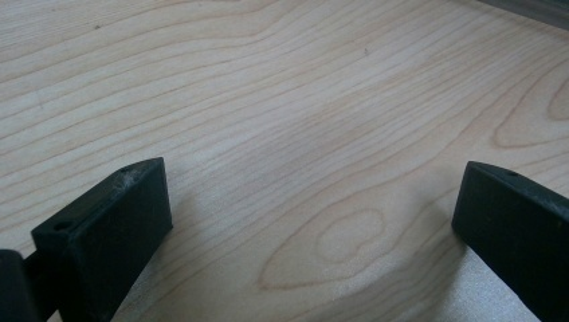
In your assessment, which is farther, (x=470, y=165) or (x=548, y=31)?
(x=548, y=31)

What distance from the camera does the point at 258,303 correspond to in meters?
0.086

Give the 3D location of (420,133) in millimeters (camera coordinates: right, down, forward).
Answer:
(52, -11, 111)

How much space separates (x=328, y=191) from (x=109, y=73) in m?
0.103

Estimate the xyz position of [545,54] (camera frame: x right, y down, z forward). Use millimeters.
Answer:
(115, -47, 128)

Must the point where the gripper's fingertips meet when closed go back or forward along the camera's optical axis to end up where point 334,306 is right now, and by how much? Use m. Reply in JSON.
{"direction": "back", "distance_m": 0.027}

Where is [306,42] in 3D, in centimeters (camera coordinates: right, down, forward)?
(1.0, -5.3, 13.0)

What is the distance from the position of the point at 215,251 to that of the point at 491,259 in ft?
0.253

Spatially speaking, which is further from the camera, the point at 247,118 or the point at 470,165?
the point at 247,118

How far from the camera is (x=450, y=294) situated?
0.087 m

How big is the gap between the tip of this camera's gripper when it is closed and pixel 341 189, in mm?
16

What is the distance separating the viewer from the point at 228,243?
0.307ft

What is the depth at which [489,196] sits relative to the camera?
7.2cm

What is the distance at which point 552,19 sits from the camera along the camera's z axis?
134mm

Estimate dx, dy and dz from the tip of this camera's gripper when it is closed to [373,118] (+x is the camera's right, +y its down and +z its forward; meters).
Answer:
(0.025, -0.024, 0.000)

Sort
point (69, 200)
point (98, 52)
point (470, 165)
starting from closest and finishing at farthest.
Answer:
point (470, 165), point (69, 200), point (98, 52)

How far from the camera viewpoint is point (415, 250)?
93mm

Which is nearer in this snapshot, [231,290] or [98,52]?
[231,290]

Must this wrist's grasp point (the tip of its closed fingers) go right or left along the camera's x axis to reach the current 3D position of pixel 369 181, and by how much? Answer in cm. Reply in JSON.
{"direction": "right", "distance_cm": 2.0}

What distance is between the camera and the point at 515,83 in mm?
121

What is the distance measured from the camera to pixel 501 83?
0.397ft

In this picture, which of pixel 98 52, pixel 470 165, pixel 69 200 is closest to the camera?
pixel 470 165

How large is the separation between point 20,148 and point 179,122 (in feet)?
0.191

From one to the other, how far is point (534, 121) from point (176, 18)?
0.159m

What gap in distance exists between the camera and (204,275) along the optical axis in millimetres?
90

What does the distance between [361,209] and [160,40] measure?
0.367ft

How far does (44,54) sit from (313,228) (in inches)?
5.35
